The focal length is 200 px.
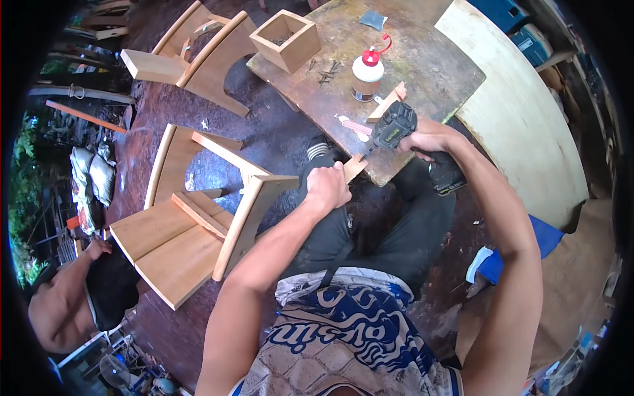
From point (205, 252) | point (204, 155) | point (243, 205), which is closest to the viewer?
point (243, 205)

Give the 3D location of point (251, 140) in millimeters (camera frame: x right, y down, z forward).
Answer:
(-397, -393, 1100)

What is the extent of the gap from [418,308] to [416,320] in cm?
11.1

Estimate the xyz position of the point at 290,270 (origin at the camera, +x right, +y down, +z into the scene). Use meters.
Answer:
(-0.078, 0.168, 0.522)

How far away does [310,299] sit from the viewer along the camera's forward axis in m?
0.406

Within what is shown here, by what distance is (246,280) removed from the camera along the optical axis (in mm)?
316

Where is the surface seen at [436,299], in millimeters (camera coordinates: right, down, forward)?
(773, 610, 1078)

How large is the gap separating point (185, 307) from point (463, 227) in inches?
94.31

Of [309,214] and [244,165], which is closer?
[309,214]

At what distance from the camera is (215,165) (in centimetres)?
117.0

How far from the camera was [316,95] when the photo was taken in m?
0.511

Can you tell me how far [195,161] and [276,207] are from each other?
706 millimetres

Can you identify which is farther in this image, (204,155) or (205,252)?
(204,155)

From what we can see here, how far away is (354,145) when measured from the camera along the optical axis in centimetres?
52.3

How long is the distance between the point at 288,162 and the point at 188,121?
0.908m

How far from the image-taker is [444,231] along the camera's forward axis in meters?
0.505

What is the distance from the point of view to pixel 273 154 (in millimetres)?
1096

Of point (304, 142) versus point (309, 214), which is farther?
point (304, 142)

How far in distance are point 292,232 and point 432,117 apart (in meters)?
0.502

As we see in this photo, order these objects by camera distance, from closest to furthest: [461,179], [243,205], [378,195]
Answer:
[461,179]
[243,205]
[378,195]

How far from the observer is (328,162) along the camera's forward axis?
1.802ft

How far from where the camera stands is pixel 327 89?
1.660ft

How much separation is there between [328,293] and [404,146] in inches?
13.00
